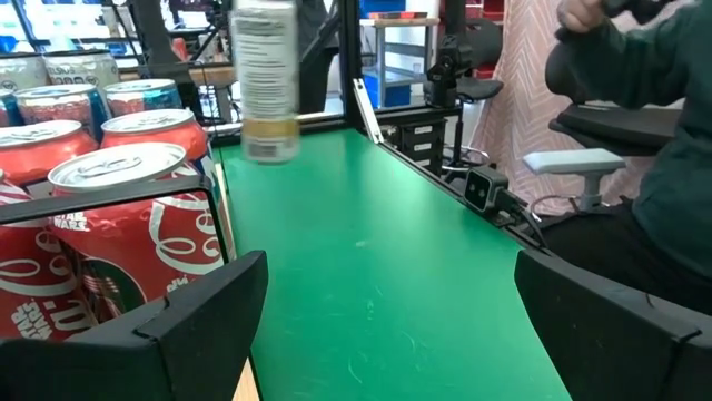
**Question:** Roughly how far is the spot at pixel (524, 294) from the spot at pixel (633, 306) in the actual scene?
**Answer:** roughly 3.5 cm

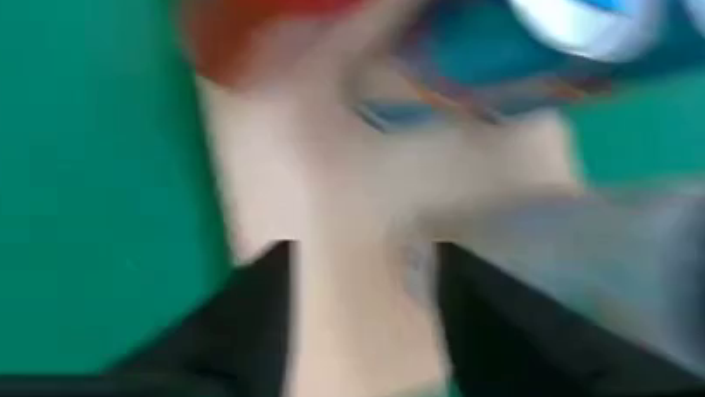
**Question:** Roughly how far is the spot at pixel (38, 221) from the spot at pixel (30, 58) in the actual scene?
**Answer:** roughly 8.1 cm

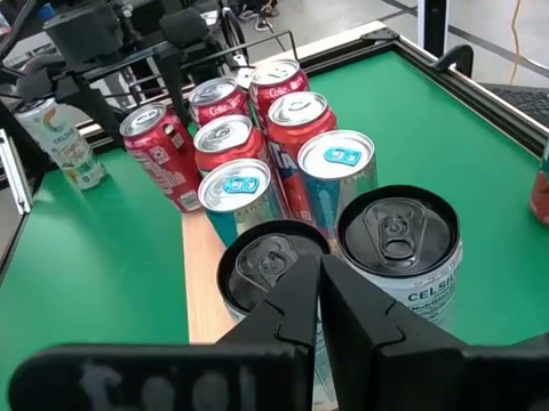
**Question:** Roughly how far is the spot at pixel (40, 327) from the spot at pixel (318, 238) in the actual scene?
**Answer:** roughly 42.6 cm

